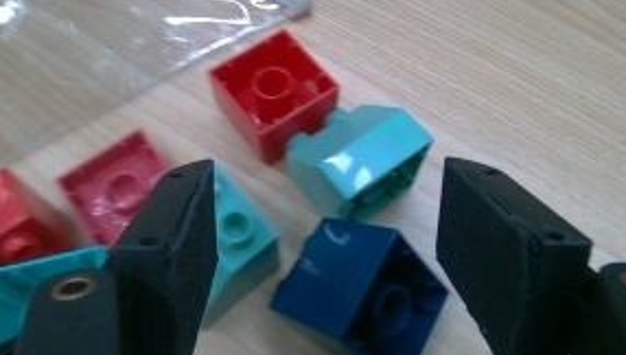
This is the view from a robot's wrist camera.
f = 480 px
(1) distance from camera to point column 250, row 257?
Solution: 0.118 metres
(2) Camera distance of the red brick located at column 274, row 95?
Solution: 0.161 metres
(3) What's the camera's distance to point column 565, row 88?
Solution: 0.181 metres
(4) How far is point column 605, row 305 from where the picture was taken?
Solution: 0.065 metres
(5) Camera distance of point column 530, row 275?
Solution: 0.071 metres
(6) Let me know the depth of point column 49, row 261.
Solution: 0.124 metres
